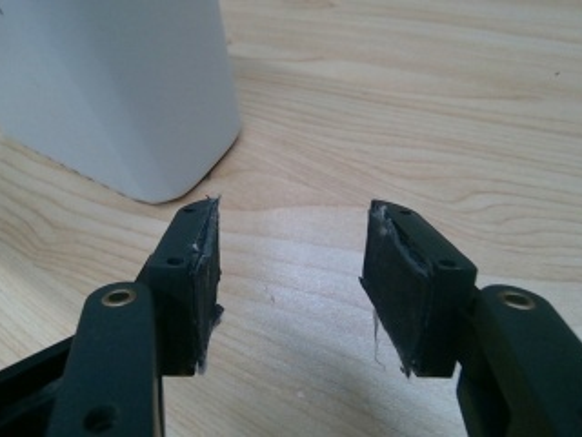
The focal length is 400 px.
### hey which is further back, the surface at (133, 130) or the surface at (299, 93)
My answer is the surface at (299, 93).

### From this vantage point, how far off is the surface at (235, 385) (millimeters)? No need to be exact.
129mm from the camera.

### Pick the nearer of the surface at (375, 101) and the surface at (362, 35).
The surface at (375, 101), I think.

### Depth comparison between the surface at (570, 35) and the surface at (91, 91): which is farther?
the surface at (570, 35)

